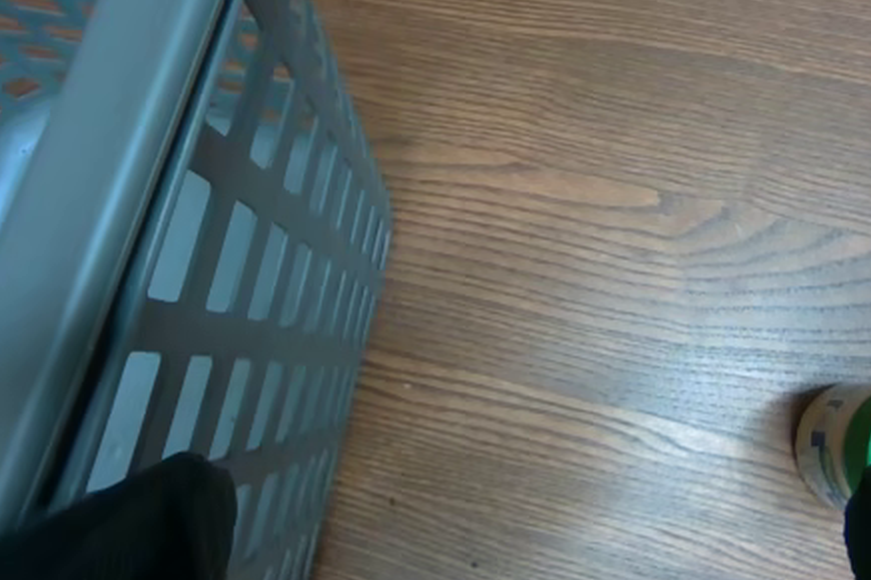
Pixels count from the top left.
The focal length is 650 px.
sideways offset of the grey plastic basket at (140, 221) from fingertips ... left by 5.6cm
tool tip to the grey plastic basket along axis ... 1.7cm
Image-frame vertical shift to point the gripper at the grey plastic basket ... up
